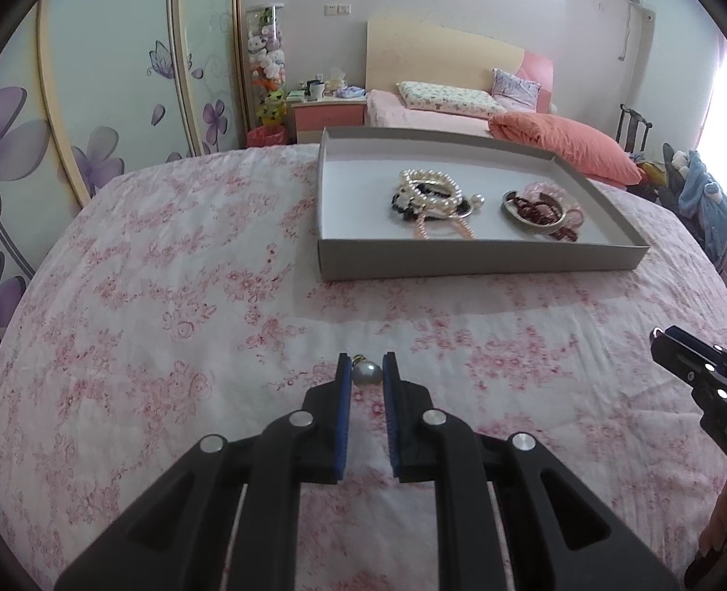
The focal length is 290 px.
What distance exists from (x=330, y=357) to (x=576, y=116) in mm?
3033

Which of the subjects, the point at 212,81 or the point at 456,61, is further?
the point at 456,61

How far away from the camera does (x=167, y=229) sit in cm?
22.2

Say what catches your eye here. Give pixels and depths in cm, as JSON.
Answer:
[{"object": "pearl earring", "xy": [366, 374], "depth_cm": 12.0}, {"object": "grey cardboard tray", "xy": [482, 265], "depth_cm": 18.5}, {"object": "pink flowered bedspread", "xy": [177, 276], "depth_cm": 18.6}]

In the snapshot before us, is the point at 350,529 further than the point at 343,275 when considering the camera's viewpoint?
No

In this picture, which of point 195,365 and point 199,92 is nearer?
point 195,365

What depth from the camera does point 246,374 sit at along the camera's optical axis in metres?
0.144

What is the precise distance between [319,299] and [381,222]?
8.8 centimetres

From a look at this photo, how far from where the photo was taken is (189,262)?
195mm

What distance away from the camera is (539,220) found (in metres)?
0.232

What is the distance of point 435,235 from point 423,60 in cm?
203.2

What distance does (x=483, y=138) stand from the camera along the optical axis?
309 mm

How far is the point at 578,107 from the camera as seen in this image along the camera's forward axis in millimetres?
1682

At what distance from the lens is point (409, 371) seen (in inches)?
5.88

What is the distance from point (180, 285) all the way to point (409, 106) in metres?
1.689

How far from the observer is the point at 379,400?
13.9 centimetres

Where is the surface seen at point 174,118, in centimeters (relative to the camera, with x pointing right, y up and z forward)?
(-85.4, 78.9, 92.6)

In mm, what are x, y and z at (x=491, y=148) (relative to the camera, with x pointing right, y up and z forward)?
(164, 188, 315)
